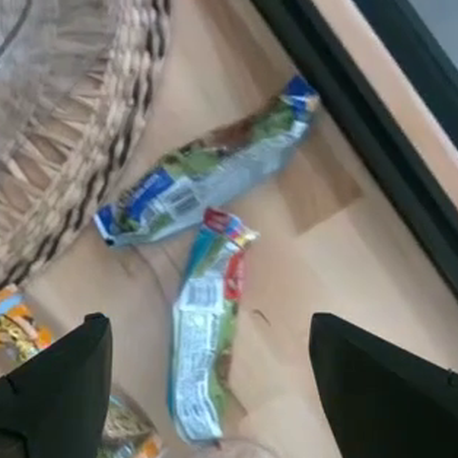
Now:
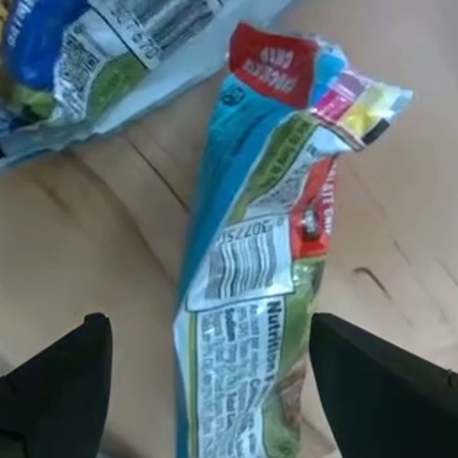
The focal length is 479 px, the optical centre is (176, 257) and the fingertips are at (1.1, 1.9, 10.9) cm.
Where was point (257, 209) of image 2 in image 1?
[208, 269]
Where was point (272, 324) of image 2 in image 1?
[213, 325]
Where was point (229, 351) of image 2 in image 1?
[194, 332]
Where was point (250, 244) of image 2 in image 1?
[205, 286]
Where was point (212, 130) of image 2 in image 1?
[194, 242]
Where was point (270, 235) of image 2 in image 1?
[214, 284]
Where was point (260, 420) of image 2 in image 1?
[207, 378]
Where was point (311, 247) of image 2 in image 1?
[232, 294]
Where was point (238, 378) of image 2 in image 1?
[198, 346]
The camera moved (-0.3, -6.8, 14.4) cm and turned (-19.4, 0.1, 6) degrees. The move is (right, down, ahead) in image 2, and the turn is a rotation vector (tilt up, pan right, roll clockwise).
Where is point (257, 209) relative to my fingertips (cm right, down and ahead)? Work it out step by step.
Match in image 1: (208, 269)
Lens distortion: small
Without the rotation = (208, 269) rotated by (19.4, -0.1, -6) degrees = (201, 98)
Shift in y = 98 - 209 = -111 px
Pixels from centre = 98 - 257 = -159 px
Depth = (focal length * move down - pixels from centre * move ahead) / shift = (479 * (-6.8) - (-159) * 14.4) / (-111) = (-3257.2 - (-2289.6)) / (-111) = -967.6 / (-111) = 8.7 cm
Right of the camera = (x - centre x) * depth / focal length = (257 - 176) * 8.7 / 479 = 1.5 cm
Down from the camera = (y - centre y) * depth / focal length = (209 - 257) * 8.7 / 479 = -0.9 cm
From the fingertips = (right, down, depth) - fingertips = (1.5, -0.9, 8.7) - (1.1, 1.9, 10.9) = (0.4, -2.8, -2.2) cm
Between the fingers? no
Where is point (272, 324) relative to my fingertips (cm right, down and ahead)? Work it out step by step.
Match in image 1: (213, 325)
Lens distortion: small
Without the rotation = (213, 325) rotated by (19.4, -0.1, -6) degrees = (211, 157)
Shift in y = 157 - 324 = -167 px
Pixels from centre = 157 - 257 = -100 px
Depth = (focal length * move down - pixels from centre * move ahead) / shift = (479 * (-6.8) - (-100) * 14.4) / (-167) = (-3257.2 - (-1440)) / (-167) = -1817.2 / (-167) = 10.9 cm
Right of the camera = (x - centre x) * depth / focal length = (272 - 176) * 10.9 / 479 = 2.2 cm
Down from the camera = (y - centre y) * depth / focal length = (324 - 257) * 10.9 / 479 = 1.5 cm
From the fingertips = (right, down, depth) - fingertips = (2.2, 1.5, 10.9) - (1.1, 1.9, 10.9) = (1.1, -0.4, 0.0) cm
Between the fingers? yes
